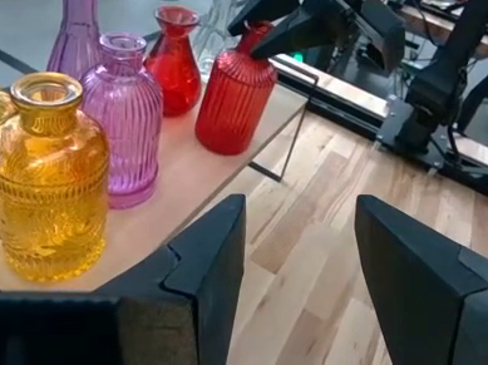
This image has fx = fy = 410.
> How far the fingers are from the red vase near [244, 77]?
25.3 centimetres.
